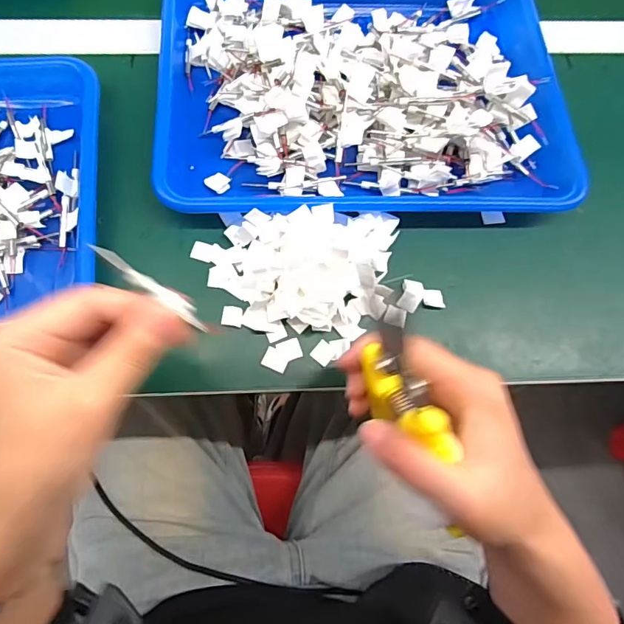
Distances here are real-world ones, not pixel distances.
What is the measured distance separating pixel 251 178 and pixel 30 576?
0.28m

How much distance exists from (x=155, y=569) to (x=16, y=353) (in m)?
0.32

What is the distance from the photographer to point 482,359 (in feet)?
1.16

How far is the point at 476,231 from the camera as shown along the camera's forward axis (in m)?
0.38

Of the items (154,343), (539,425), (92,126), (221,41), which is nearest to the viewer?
(154,343)

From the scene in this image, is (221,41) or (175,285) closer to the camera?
(175,285)

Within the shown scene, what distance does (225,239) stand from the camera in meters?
0.34

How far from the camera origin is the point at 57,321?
0.615 feet

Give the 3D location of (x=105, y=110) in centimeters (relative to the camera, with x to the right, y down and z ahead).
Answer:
(-17.8, -17.3, 35.1)

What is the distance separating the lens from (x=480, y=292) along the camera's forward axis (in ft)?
1.20

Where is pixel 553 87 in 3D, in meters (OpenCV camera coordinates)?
(0.196, -0.188, 0.385)

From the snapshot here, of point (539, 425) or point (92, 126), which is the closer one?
point (92, 126)

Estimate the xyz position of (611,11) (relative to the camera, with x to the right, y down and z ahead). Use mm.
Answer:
(413, -423, 650)

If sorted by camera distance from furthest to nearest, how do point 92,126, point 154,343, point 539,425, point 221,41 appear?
point 539,425, point 221,41, point 92,126, point 154,343

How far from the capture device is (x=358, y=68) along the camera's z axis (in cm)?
35.7

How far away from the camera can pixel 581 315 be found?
37.3cm

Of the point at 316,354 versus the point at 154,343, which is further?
the point at 316,354

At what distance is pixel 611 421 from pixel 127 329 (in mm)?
1216

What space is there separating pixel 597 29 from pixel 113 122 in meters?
0.55

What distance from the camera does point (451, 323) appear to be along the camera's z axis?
35.5cm

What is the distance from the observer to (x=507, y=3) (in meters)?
0.42

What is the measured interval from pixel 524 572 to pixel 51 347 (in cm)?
25.6

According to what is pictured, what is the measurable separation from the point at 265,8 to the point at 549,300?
1.082ft
